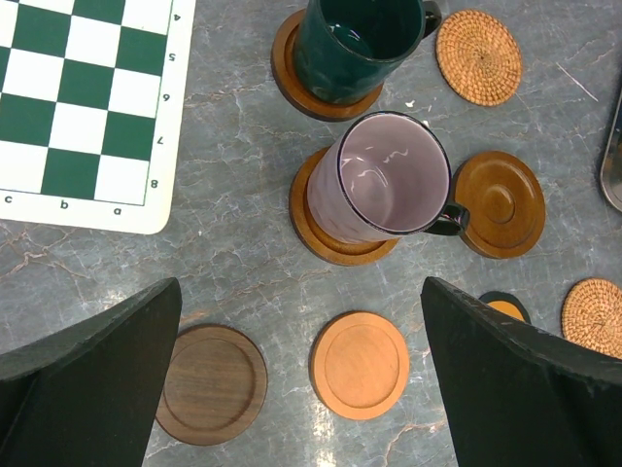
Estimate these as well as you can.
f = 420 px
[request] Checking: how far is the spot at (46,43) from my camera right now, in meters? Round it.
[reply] roughly 0.32 m
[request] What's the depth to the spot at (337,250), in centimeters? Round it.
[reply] roughly 36 cm
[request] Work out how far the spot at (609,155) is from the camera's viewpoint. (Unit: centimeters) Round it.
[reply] roughly 48 cm
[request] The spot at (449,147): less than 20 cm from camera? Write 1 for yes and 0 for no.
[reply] 0
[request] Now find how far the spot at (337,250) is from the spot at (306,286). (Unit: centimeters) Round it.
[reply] roughly 4 cm
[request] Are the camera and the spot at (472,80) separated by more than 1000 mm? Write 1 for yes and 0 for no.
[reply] 0
